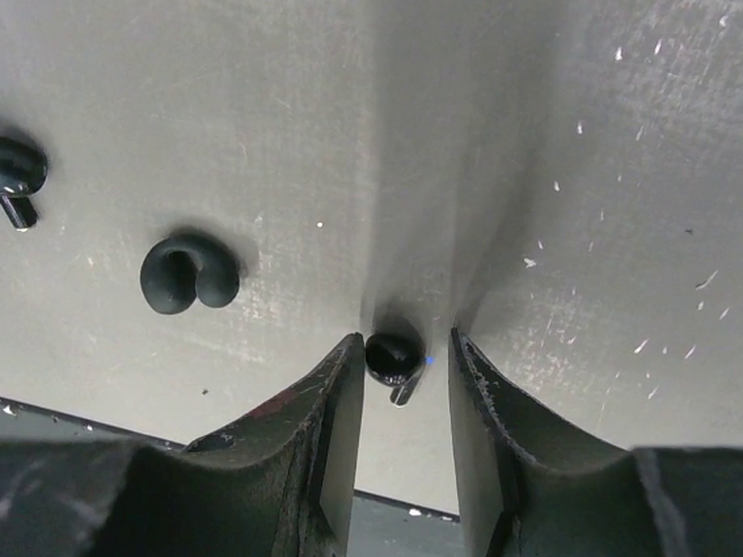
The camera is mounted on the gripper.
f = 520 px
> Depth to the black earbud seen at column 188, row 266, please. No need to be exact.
15 centimetres or so.
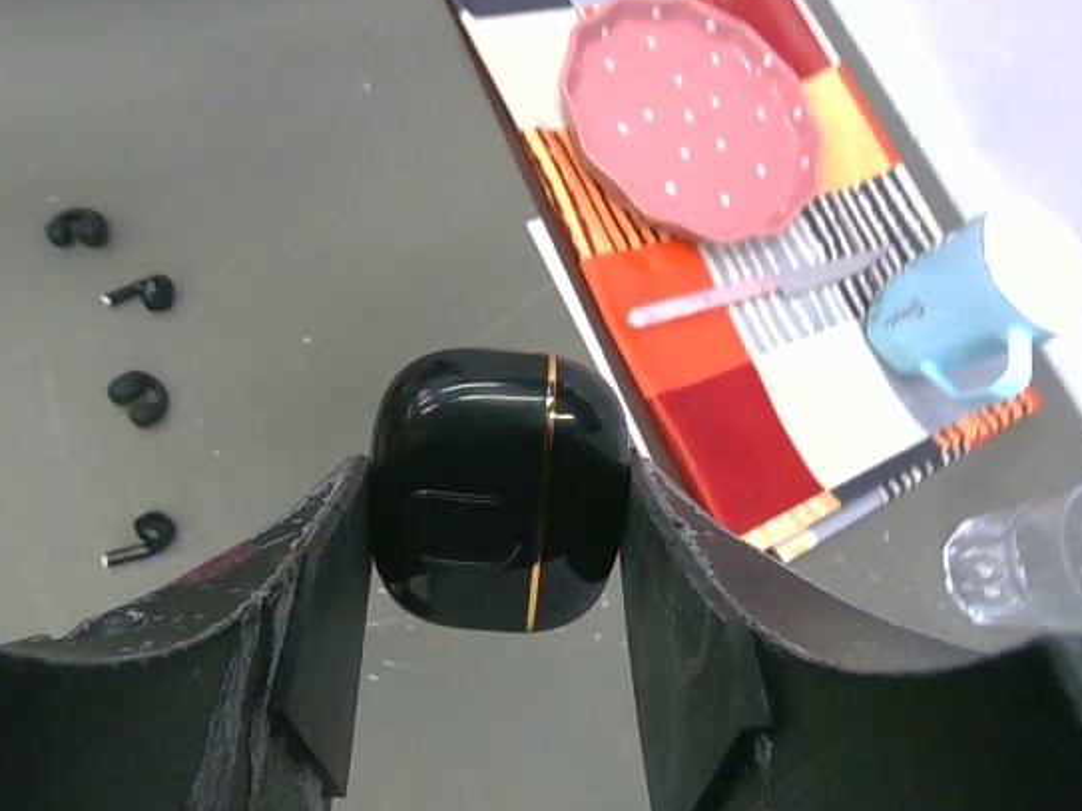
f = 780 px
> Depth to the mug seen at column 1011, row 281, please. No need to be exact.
43 centimetres or so.
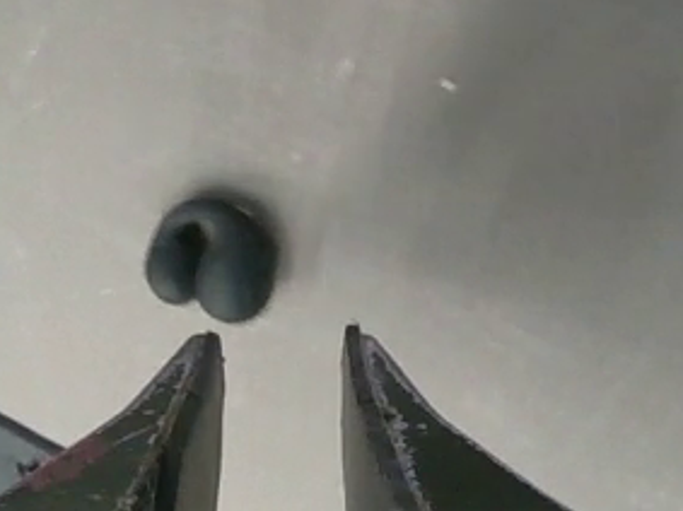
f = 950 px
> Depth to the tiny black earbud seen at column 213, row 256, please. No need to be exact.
18 centimetres or so.
